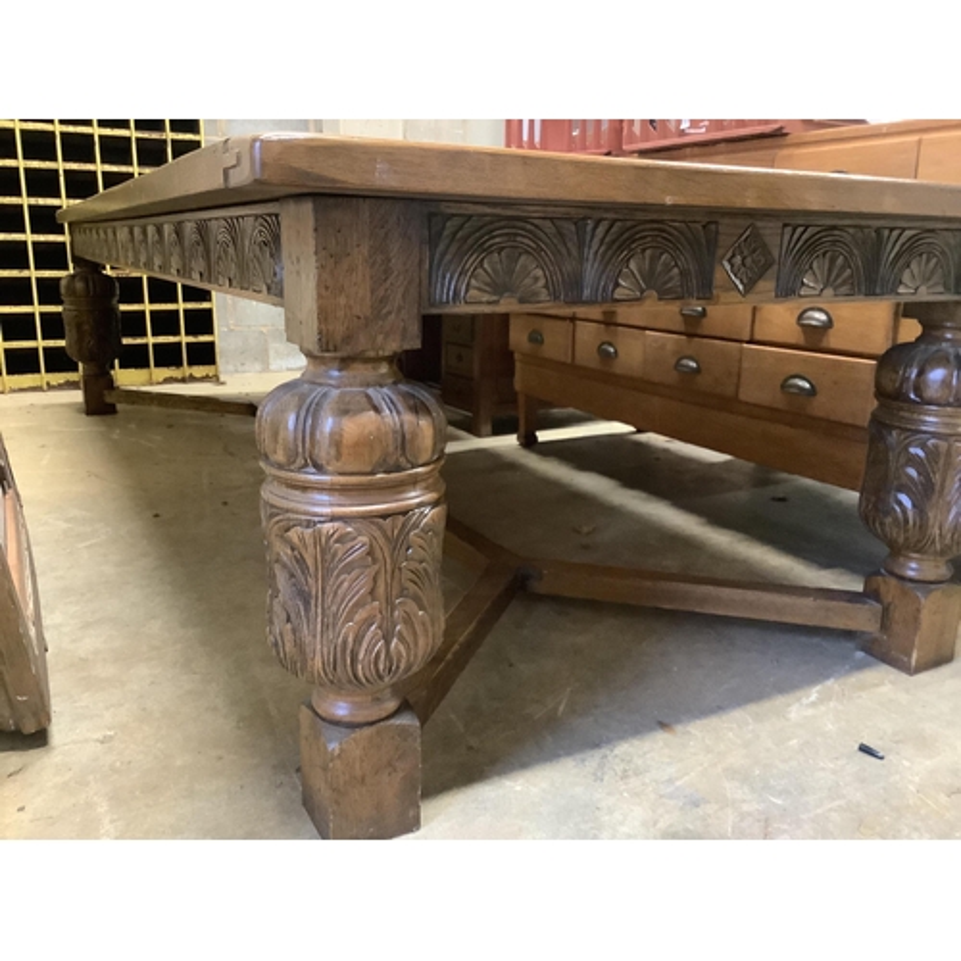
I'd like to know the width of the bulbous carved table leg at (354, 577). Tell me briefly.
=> 0.2 metres, roughly.
